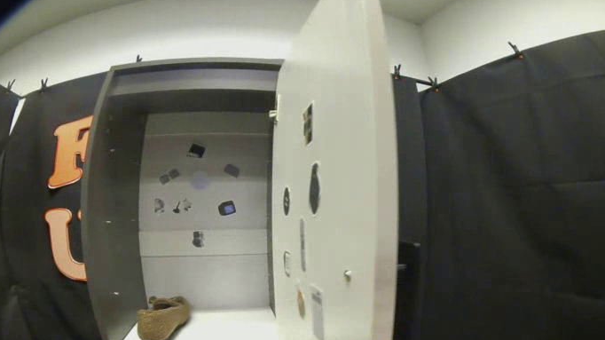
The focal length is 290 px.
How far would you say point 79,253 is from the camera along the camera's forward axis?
29.20 inches

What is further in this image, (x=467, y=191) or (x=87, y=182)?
(x=467, y=191)

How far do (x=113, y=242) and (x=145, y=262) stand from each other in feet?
0.660

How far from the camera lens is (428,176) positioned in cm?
114.5

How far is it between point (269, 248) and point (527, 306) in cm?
83.0

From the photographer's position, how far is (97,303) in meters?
0.353

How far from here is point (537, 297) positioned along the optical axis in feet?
1.911

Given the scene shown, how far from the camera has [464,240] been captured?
921 millimetres

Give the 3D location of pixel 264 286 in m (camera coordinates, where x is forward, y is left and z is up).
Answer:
(0.727, 0.109, -0.356)

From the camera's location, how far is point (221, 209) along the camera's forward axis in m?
0.753

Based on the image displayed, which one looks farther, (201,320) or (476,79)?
(476,79)

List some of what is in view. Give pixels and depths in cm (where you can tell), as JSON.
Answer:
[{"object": "shoe cabinet", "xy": [107, 201], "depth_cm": 47.6}, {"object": "brown shoe", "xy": [161, 319], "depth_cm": 42.3}, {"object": "white door", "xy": [343, 175]}]

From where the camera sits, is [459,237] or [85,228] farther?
[459,237]

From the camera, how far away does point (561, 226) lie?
580 millimetres

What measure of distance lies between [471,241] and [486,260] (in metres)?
0.103

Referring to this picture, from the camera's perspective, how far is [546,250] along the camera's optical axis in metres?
0.606

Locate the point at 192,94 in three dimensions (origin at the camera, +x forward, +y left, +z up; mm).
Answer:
(581, 232, 197)

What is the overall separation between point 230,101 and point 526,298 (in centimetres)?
106.2
